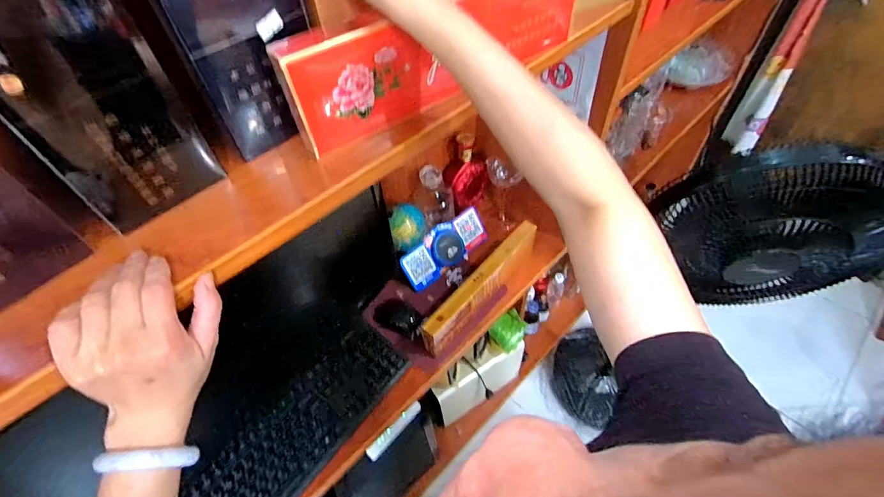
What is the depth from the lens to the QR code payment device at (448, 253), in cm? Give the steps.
Edge pixels: (404, 275), (481, 220)
True span across the view ≈ 21.5 cm
Apparent span = √((481 - 404)² + (275 - 220)²) = 95 px
Focal length ≈ 410 px
Depth = focal length · true span / apparent span = 410 · 21.5 / 95 = 92.8 cm
